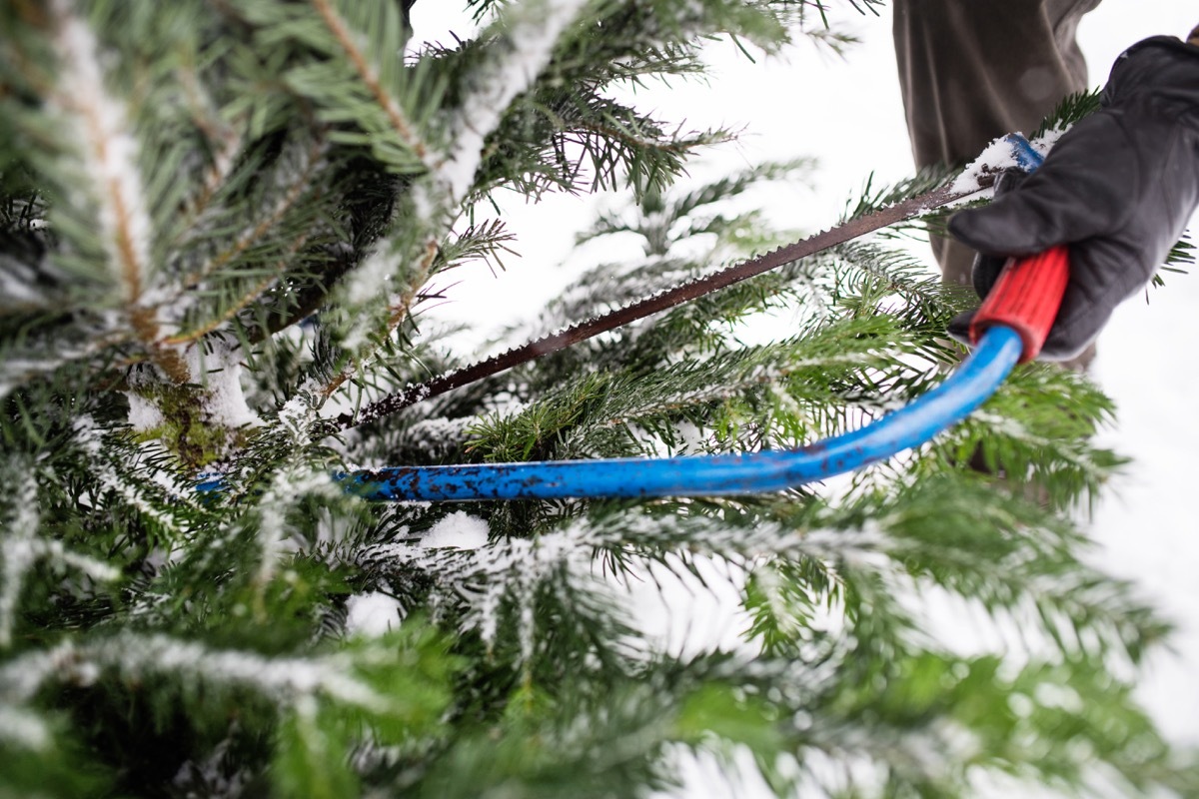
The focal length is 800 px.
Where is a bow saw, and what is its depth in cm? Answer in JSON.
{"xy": [757, 469], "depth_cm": 44.1}
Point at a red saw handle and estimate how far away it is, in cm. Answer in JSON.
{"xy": [1026, 299], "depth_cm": 48.6}
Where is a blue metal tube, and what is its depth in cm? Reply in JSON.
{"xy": [711, 469], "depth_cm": 44.5}
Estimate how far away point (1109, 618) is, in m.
0.353
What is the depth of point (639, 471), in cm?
45.8
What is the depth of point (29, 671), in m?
0.346
